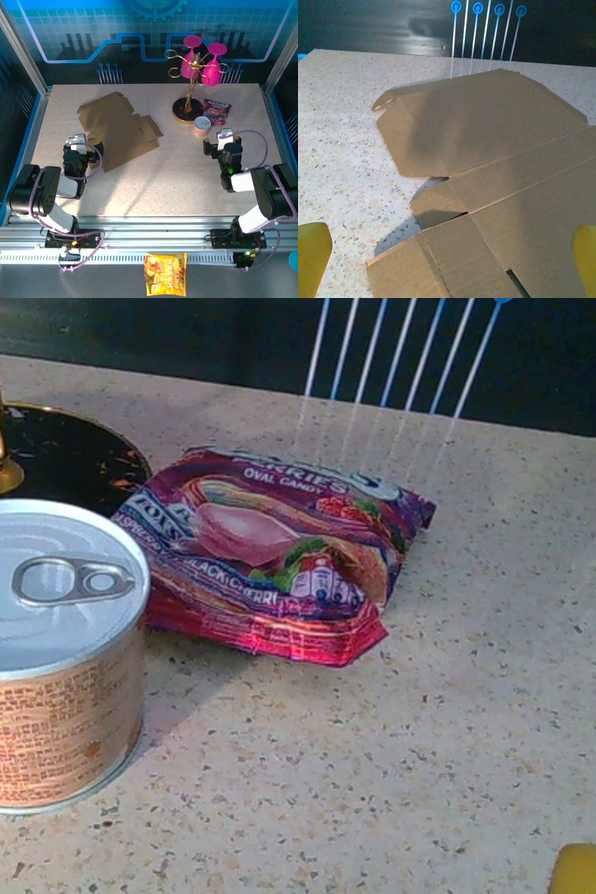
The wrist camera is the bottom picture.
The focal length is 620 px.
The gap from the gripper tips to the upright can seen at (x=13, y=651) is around 3.4 inches.
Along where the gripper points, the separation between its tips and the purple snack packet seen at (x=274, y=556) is 6.4 inches.
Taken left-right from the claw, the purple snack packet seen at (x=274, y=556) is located 0.6 inches to the right.
